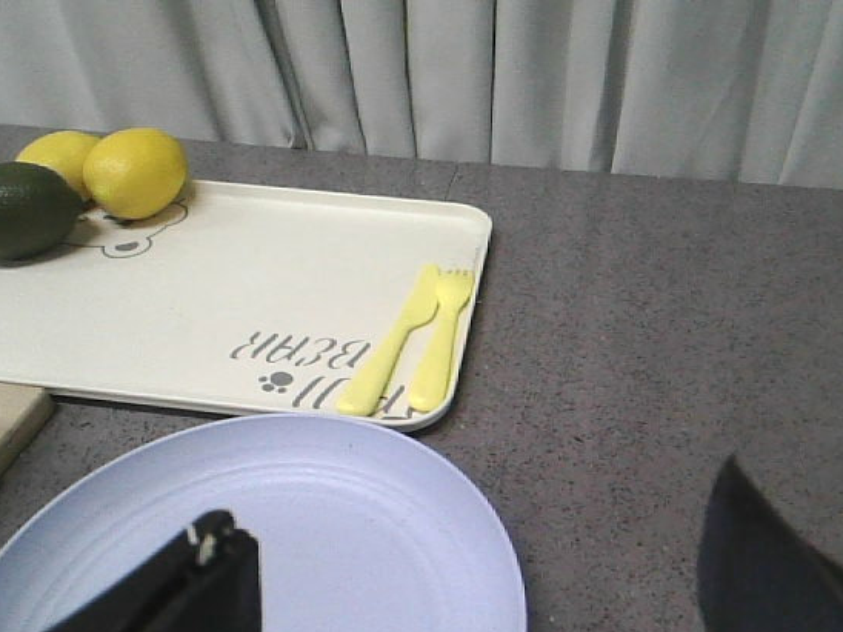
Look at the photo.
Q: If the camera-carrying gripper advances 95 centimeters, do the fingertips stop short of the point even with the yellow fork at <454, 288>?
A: No.
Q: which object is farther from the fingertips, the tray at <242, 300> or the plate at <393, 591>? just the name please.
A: The tray.
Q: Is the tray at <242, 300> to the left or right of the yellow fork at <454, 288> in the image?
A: Left.
